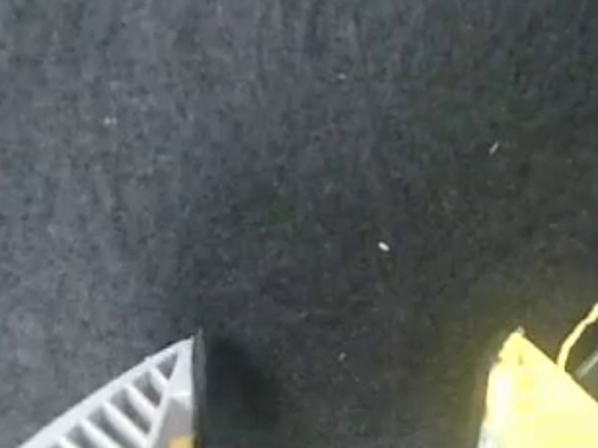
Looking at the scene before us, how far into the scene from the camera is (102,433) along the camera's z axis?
10.2 cm

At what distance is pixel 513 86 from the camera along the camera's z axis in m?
0.120

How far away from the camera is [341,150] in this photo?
12.0 centimetres

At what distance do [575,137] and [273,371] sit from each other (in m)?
0.053

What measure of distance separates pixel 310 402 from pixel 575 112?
5.4 centimetres

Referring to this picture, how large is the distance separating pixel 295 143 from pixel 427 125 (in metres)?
0.018

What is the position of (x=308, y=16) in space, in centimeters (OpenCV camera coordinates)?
(0.1, -2.7, 11.8)

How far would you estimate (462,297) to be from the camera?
124mm

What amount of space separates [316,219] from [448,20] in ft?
0.104

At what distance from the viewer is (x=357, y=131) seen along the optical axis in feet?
0.393

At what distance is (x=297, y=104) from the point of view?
0.390ft

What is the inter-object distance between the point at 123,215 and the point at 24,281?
16 millimetres

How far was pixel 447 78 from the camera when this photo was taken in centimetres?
11.9

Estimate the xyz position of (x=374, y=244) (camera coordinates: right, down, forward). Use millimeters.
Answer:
(10, 3, 122)

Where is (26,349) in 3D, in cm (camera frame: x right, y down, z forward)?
(-3.8, 1.7, 12.2)

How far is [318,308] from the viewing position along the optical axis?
123 millimetres

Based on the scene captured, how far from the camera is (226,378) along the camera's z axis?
4.88 inches

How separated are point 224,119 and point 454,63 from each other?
32 mm
